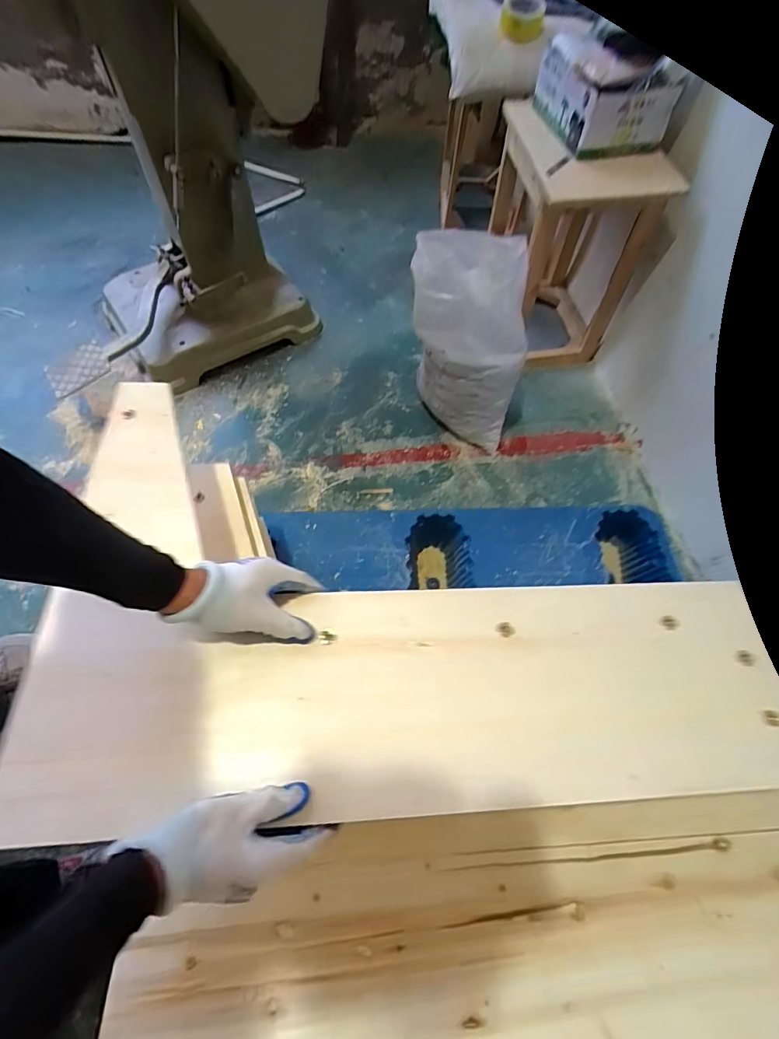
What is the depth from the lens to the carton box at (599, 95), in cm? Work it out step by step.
Edge pixels: (537, 74), (665, 133)
Physical size parallel to the image plane ≈ 31.9 cm
Size in the image = √((665 - 537)² + (133 - 74)²) = 141 px
Focal length ≈ 450 px
Depth = focal length · physical size / size in the image = 450 · 31.9 / 141 = 101.8 cm
